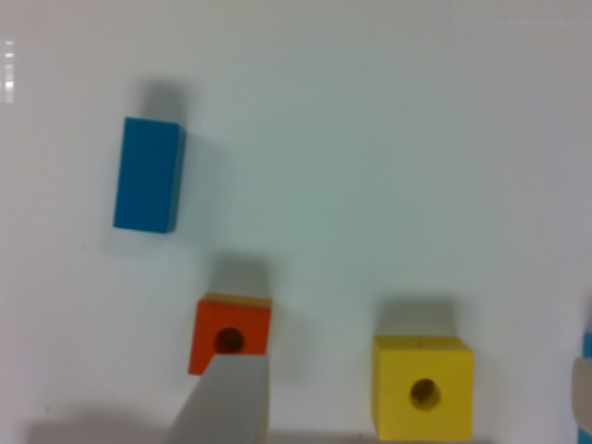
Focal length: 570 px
distance camera the spot at (x=322, y=398)
(Unit: mm) Answer in a sentence.
=> The range from the camera to the spot at (x=322, y=398) is 337 mm.
how far between the spot at (x=87, y=182) and the spot at (x=111, y=411)
(Unit: mm) Answer in a sentence.
=> A straight line from the spot at (x=87, y=182) to the spot at (x=111, y=411) would be 135 mm long.
Roughly how far is the spot at (x=65, y=172) from the spot at (x=298, y=241) in the actual scene in mm? Answer in a sentence.
=> Between the spot at (x=65, y=172) and the spot at (x=298, y=241), the distance is 141 mm.
The spot at (x=298, y=241) — depth in mm? Answer in a sentence.
=> The estimated depth of the spot at (x=298, y=241) from the camera is 334 mm.
